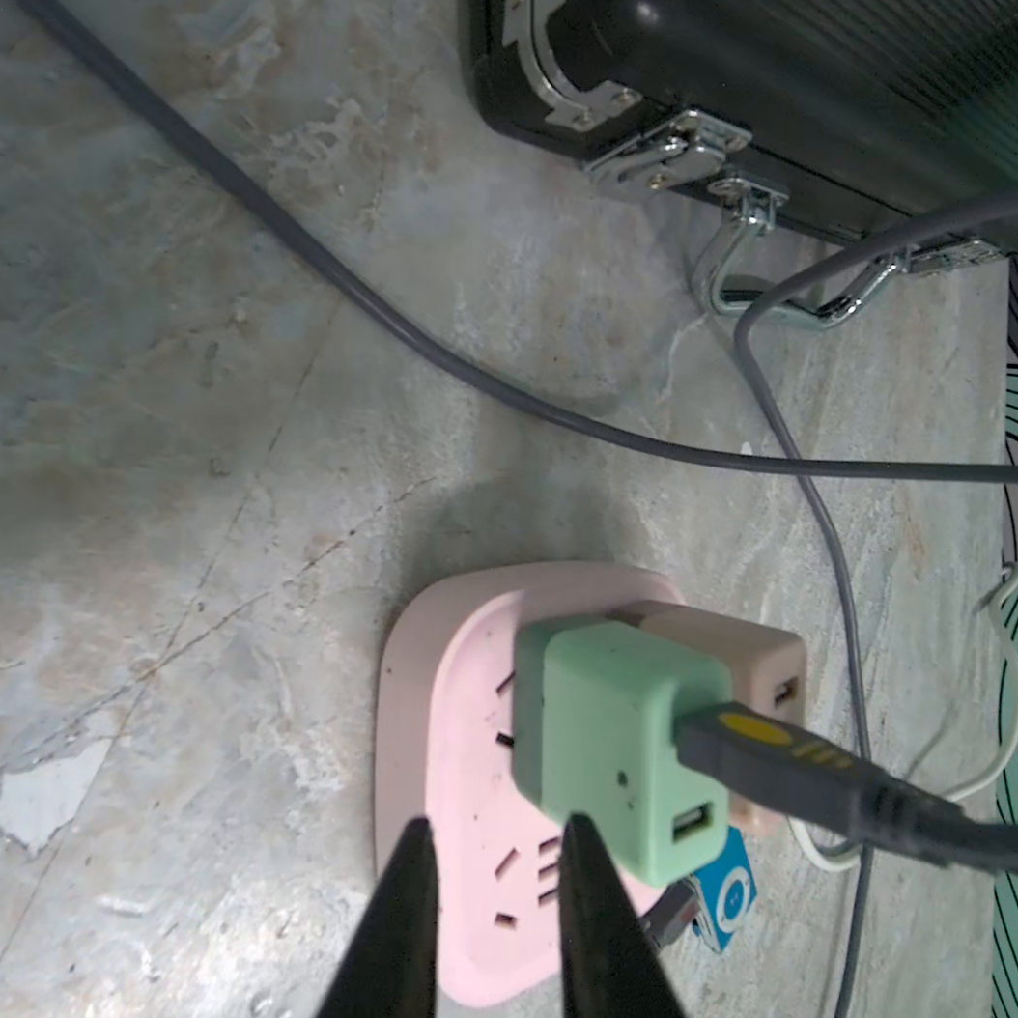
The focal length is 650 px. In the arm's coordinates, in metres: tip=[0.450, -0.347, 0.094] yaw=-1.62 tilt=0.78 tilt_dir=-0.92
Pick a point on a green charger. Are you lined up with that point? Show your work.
Green charger: pixel (626, 752)
Spot straight below the gripper: (302, 692)
Offset right in the image ≈ 0.040 m
Offset up in the image ≈ -0.002 m
Image right, in the arm's axes = (cos(yaw), sin(yaw)) = (cos(-1.62), sin(-1.62)) = (-0.049, -0.999)
Image up, in the arm's axes = (-sin(yaw), cos(yaw)) = (0.999, -0.049)
Move = offset right × image right + offset up × image up = 0.040 × (-0.049, -0.999) + (-0.002) × (0.999, -0.049) = (-0.004, -0.040) m
New position = tip + move = (0.450, -0.347) + (-0.004, -0.040) = (0.446, -0.387) m
Length of the move = √((-0.004)² + (-0.040)²) = 0.040 m
Lined up (within 0.02 m)? 0.040 ≥ 0.02, so no
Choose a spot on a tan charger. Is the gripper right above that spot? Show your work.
Tan charger: pixel (773, 662)
Spot straight below the gripper: (302, 692)
Offset right in the image ≈ 0.079 m
Offset up in the image ≈ 0.010 m
Image right, in the arm's axes = (cos(yaw), sin(yaw)) = (cos(-1.62), sin(-1.62)) = (-0.049, -0.999)
Image up, in the arm's axes = (-sin(yaw), cos(yaw)) = (0.999, -0.049)
Move = offset right × image right + offset up × image up = 0.079 × (-0.049, -0.999) + 0.010 × (0.999, -0.049) = (0.006, -0.079) m
New position = tip + move = (0.450, -0.347) + (0.006, -0.079) = (0.456, -0.426) m
Length of the move = √(0.006² + (-0.079)²) = 0.079 m
Lined up (within 0.02 m)? 0.079 ≥ 0.02, so no
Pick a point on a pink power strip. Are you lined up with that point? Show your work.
Pink power strip: pixel (447, 761)
Spot straight below the gripper: (302, 692)
Offset right in the image ≈ 0.024 m
Offset up in the image ≈ -0.012 m
Image right, in the arm's axes = (cos(yaw), sin(yaw)) = (cos(-1.62), sin(-1.62)) = (-0.049, -0.999)
Image up, in the arm's axes = (-sin(yaw), cos(yaw)) = (0.999, -0.049)
Move = offset right × image right + offset up × image up = 0.024 × (-0.049, -0.999) + (-0.012) × (0.999, -0.049) = (-0.013, -0.023) m
New position = tip + move = (0.450, -0.347) + (-0.013, -0.023) = (0.437, -0.370) m
Length of the move = √((-0.013)² + (-0.023)²) = 0.026 m
Lined up (within 0.02 m)? 0.026 ≥ 0.02, so no
